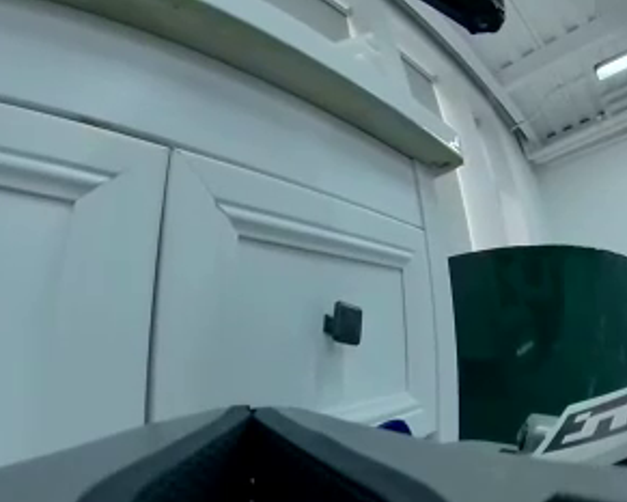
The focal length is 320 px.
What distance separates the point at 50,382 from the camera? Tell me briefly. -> The camera is separated from the point at 50,382 by 119 mm.
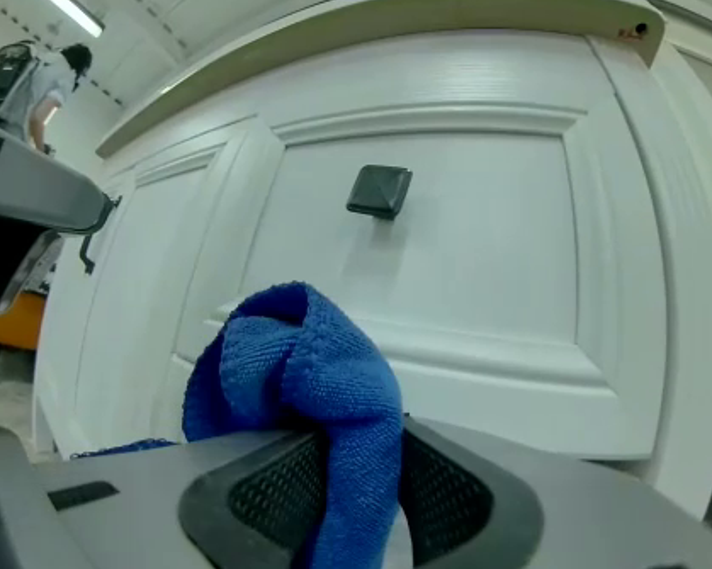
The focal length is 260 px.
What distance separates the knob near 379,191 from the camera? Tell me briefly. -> The camera is separated from the knob near 379,191 by 127 mm.
